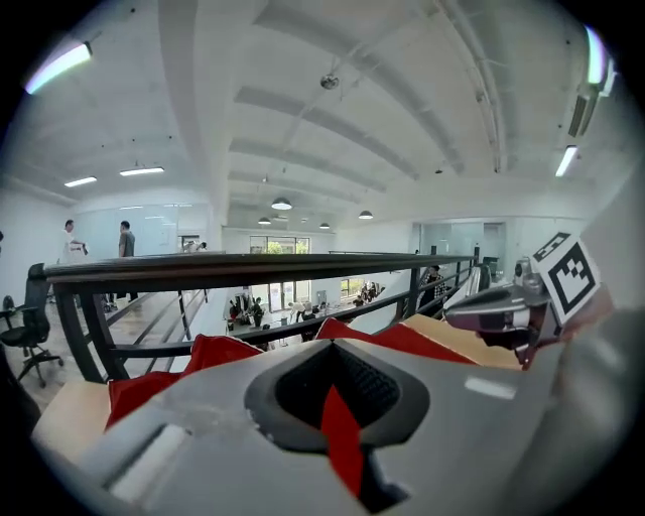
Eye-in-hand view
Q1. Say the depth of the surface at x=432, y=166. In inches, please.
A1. 144.4 in

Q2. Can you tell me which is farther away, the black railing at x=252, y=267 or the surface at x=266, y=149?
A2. The surface at x=266, y=149

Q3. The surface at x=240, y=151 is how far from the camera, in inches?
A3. 117.8 in

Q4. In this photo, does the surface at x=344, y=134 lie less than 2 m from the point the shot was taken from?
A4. Nope

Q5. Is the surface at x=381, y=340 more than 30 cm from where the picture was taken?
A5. Yep

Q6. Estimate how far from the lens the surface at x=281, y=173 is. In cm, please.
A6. 435.3 cm

